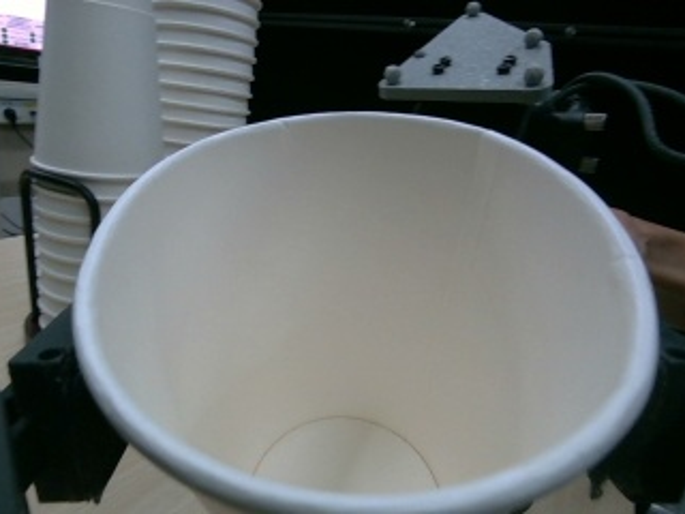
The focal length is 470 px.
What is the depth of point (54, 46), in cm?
27.2
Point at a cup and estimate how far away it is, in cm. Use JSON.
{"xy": [364, 311], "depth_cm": 12.8}
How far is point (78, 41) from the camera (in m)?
0.27
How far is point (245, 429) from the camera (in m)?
0.12
